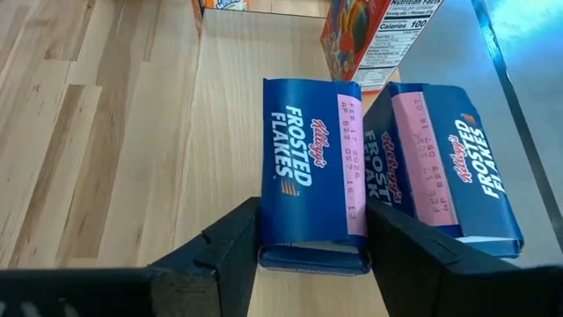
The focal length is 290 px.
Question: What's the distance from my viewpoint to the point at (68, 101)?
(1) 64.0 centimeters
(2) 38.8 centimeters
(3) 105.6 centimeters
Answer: (2) 38.8 centimeters

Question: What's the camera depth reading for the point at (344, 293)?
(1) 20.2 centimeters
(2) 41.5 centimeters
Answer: (1) 20.2 centimeters

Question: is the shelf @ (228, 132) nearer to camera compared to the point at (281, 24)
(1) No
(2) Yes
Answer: (2) Yes

